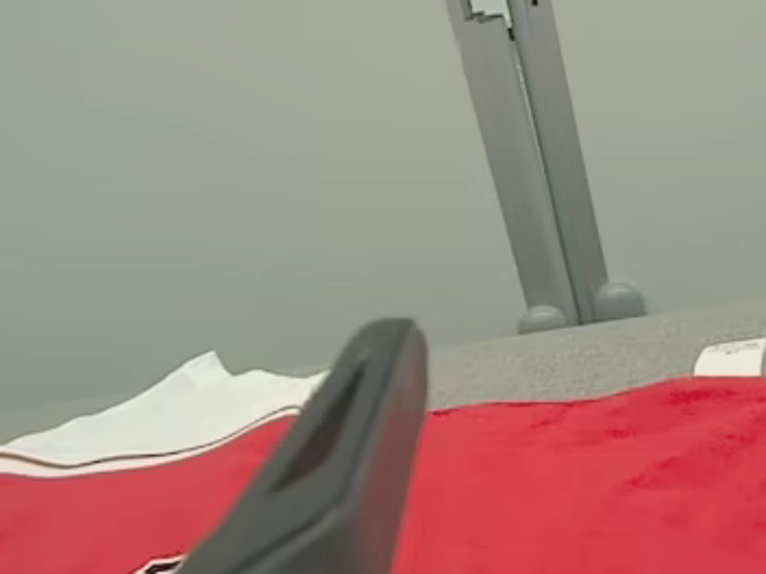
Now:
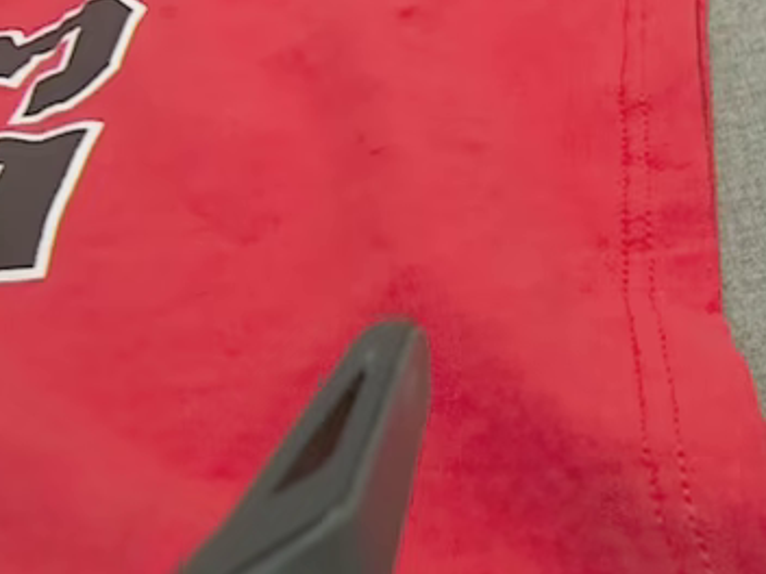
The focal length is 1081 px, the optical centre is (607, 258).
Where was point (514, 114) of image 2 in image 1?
out of view
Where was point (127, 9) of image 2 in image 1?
out of view
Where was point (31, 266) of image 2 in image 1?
out of view
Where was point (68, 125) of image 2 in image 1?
out of view
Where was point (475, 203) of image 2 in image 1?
out of view
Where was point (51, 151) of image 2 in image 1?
out of view
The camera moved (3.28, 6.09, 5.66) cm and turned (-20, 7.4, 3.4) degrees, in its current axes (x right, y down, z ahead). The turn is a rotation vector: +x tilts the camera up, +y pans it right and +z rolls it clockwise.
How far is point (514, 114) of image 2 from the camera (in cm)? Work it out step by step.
Match in image 1: out of view, so can't triangulate
Depth ≈ 21.8 cm
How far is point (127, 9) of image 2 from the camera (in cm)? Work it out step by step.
Match in image 1: out of view, so can't triangulate
Depth ≈ 25.5 cm
